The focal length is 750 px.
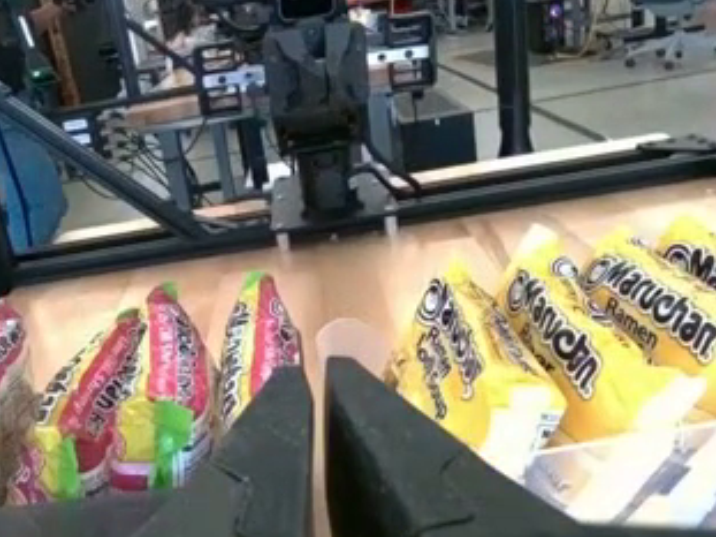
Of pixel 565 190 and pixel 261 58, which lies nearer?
pixel 261 58

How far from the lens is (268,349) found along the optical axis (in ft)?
1.020

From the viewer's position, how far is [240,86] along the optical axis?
0.618 metres

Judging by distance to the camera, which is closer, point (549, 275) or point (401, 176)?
point (549, 275)

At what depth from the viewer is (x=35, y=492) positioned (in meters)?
0.275

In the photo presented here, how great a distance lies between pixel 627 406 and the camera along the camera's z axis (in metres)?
0.275

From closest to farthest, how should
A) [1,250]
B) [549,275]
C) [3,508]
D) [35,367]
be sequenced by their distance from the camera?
[3,508] → [549,275] → [35,367] → [1,250]

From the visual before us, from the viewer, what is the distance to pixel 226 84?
619mm

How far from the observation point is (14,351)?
33.8 centimetres

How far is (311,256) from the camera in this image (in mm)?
712

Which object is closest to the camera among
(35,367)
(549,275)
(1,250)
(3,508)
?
(3,508)

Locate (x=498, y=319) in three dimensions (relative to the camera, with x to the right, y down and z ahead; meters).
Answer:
(0.055, 0.021, 0.314)

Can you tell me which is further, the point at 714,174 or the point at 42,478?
the point at 714,174

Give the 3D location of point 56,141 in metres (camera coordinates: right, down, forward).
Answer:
(-0.310, -0.131, 0.734)

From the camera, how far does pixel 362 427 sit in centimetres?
8.4

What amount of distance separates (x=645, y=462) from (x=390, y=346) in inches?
10.04

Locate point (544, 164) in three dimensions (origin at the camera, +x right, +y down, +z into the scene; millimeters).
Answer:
(191, -109, 836)

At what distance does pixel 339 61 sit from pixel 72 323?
0.318 m

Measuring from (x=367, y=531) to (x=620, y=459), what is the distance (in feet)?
0.739

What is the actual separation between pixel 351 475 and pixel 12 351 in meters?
0.302

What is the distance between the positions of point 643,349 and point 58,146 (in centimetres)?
61.9

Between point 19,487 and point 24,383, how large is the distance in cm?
6.2

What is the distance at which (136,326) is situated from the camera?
351mm
